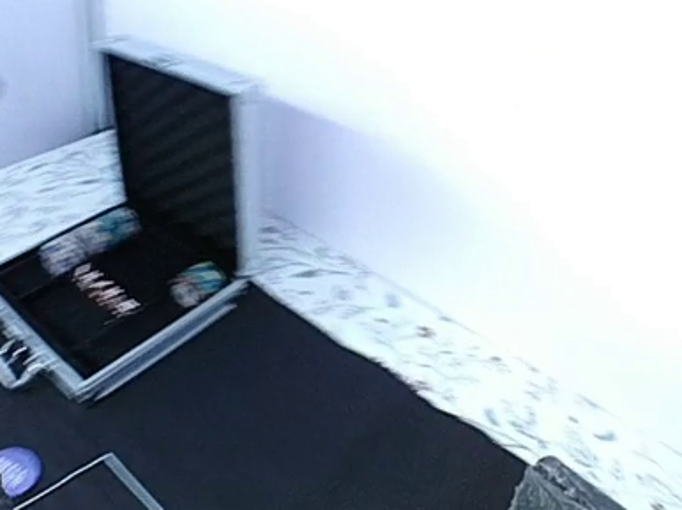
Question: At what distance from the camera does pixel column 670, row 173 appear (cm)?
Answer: I'd estimate 44 centimeters.

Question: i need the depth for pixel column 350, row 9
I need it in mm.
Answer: Its depth is about 563 millimeters.

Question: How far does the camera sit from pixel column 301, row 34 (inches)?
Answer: Its depth is about 24 inches.

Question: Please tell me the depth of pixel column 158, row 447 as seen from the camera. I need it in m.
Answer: That's 0.47 meters.

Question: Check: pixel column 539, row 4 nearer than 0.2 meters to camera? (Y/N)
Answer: N

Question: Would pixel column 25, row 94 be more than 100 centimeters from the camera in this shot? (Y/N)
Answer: N

